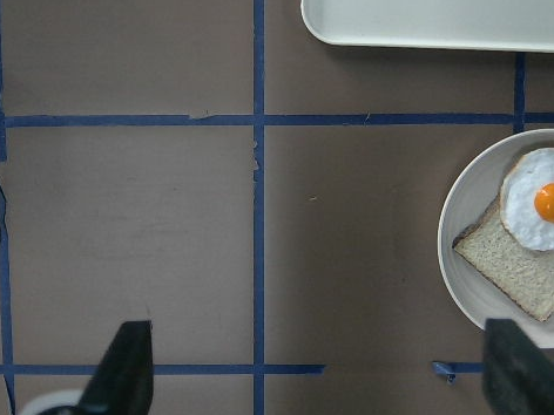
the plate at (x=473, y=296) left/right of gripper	right
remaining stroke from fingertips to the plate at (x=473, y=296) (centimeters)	33.1
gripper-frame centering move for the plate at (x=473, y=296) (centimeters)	right: 17.2 / down: 12.5
